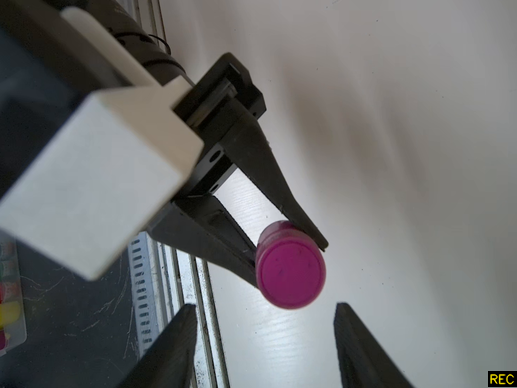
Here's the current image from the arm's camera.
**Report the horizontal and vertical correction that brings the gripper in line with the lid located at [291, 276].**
right 14 mm, then up 0 mm

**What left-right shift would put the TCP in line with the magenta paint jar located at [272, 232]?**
right 5 mm

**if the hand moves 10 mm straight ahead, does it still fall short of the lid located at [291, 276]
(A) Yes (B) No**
A

